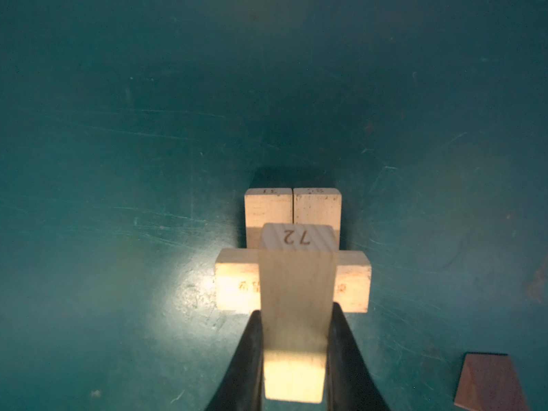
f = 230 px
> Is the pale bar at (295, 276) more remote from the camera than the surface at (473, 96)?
no
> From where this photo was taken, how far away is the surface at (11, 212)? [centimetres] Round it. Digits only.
14
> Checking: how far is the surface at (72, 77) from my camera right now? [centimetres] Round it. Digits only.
12
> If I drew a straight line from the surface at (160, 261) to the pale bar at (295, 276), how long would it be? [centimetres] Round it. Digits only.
11
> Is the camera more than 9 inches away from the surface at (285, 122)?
no
